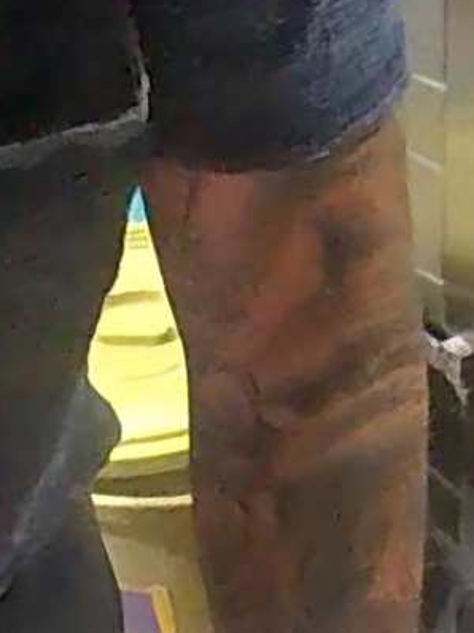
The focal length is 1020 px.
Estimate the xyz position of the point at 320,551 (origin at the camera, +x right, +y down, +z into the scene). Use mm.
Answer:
(28, 80, 344)

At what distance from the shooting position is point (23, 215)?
1.052 feet

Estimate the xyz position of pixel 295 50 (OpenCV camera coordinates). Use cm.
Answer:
(1.7, -7.5, 29.1)

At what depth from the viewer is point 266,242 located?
0.315 m

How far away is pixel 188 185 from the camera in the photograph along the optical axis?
31.3 centimetres

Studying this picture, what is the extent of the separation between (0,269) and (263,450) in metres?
0.103

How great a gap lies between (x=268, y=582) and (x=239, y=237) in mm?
120

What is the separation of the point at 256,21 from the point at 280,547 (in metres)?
0.171

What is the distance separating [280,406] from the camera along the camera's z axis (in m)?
0.335

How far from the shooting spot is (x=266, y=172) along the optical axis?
0.303 m

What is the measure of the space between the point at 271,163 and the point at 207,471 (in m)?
0.119

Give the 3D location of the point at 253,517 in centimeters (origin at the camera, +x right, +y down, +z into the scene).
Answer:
(0.6, 6.9, 34.8)

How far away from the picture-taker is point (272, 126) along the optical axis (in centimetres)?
29.9

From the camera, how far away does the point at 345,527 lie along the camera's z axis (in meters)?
0.346

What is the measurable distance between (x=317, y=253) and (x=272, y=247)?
14 millimetres

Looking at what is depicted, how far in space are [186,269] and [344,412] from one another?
0.229 feet

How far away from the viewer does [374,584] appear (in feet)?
1.133

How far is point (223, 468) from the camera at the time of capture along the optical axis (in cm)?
35.7
